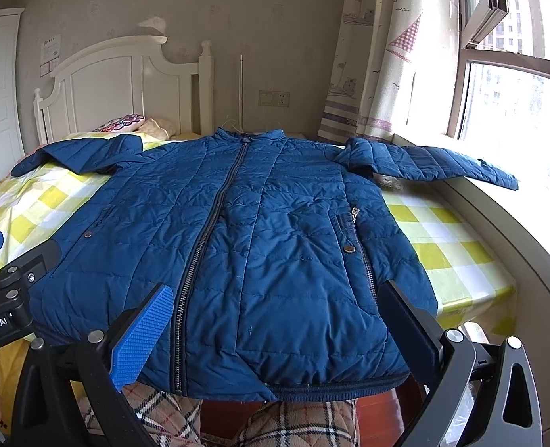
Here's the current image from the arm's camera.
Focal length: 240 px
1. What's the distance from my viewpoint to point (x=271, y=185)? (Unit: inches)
15.1 inches, roughly.
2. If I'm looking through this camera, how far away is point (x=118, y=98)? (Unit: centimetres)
About 115.4 centimetres from the camera.
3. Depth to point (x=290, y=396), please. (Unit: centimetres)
18.3 centimetres or so.
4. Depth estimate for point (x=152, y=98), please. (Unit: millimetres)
Maybe 1183 millimetres.
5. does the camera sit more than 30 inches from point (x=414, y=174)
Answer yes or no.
no
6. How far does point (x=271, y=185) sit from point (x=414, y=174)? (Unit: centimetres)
28.2 centimetres or so.
